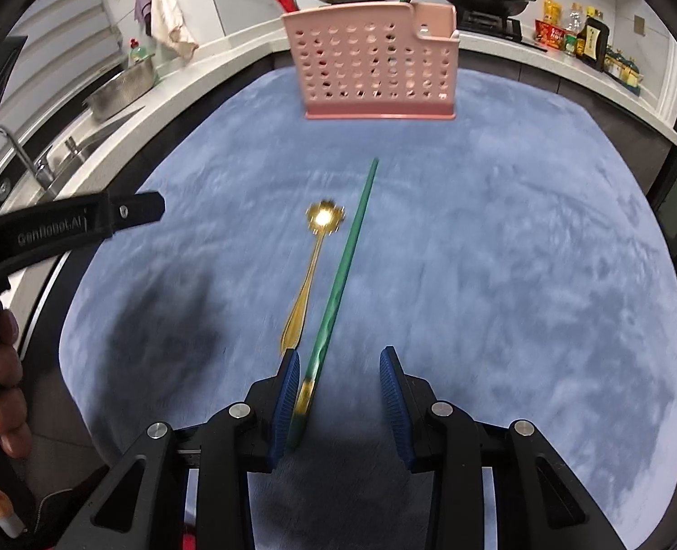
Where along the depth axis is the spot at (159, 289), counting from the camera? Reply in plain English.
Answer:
Looks like 20.8 centimetres.
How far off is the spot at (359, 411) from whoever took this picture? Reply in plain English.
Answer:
Maybe 13.9 centimetres.
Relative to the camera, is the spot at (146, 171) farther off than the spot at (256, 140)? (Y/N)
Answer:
Y
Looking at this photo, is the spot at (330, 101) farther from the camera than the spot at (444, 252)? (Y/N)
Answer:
Y
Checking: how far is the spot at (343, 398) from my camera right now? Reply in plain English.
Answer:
It's roughly 14.5 centimetres from the lens.
